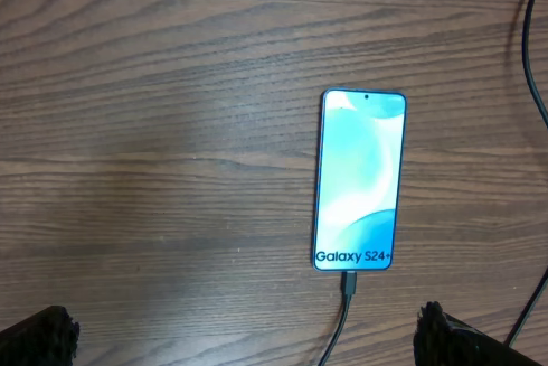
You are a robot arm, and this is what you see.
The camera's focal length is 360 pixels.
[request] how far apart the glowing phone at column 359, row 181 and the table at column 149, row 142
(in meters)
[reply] approximately 0.181 meters
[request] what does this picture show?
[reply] it shows a lit-up phone plugged into a black cable on a brown wood-grain surface, seen from above.
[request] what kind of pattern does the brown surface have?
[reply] streaky wood grain
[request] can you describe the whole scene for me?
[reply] a phone with a bright blue and white screen lies on a brown wood-grain surface, with a black cable plugged into its bottom end. the screen reads galaxy s24+. dark gripper tips show at the bottom corners, and more black cable runs along the right side.
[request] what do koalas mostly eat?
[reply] eucalyptus leaves
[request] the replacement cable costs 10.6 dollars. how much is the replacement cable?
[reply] the replacement cable costs 10.6 dollars.
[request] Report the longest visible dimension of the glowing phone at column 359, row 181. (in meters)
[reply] approximately 0.157 meters
